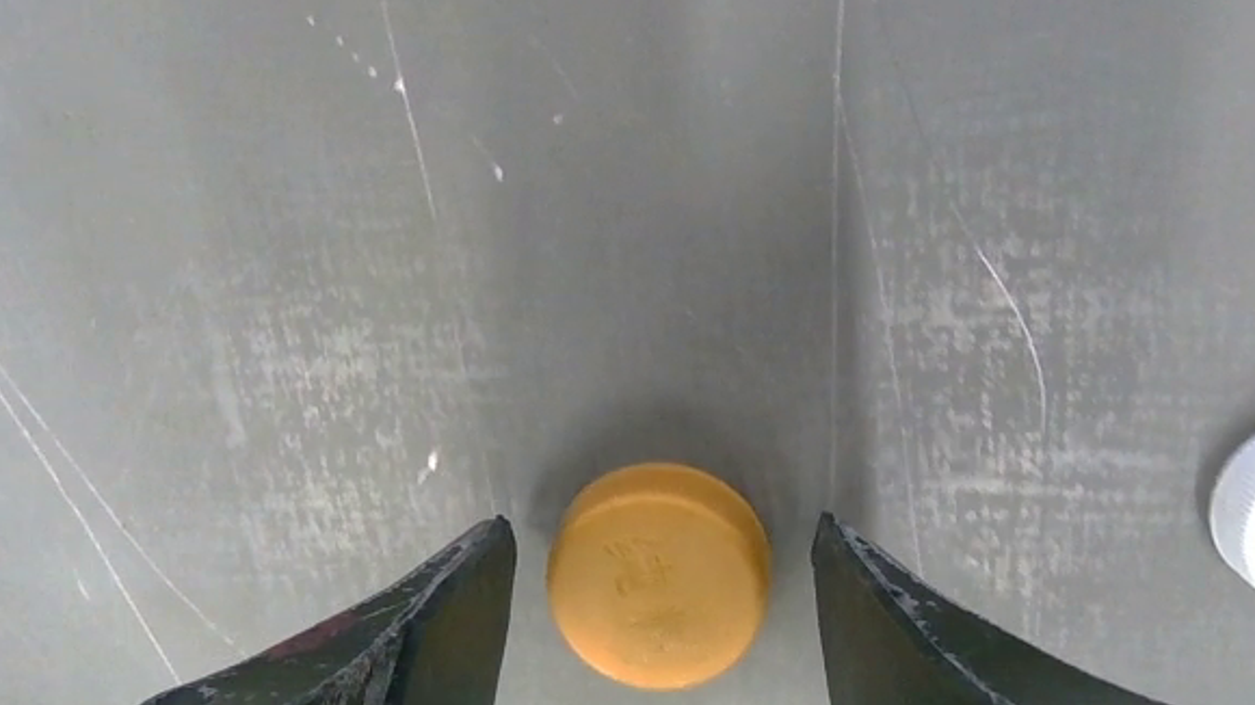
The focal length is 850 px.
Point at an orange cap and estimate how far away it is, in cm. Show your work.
Location: (658, 554)
Edges: (658, 463), (658, 688)
Apparent size = 688 - 463 = 225 px
Actual size ≈ 4.1 cm
Distance = focal length · actual size / apparent size = 850 · 4.1 / 225 = 15.5 cm
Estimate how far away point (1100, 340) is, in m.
0.14
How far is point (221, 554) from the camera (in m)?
0.17
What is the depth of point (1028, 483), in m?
0.15
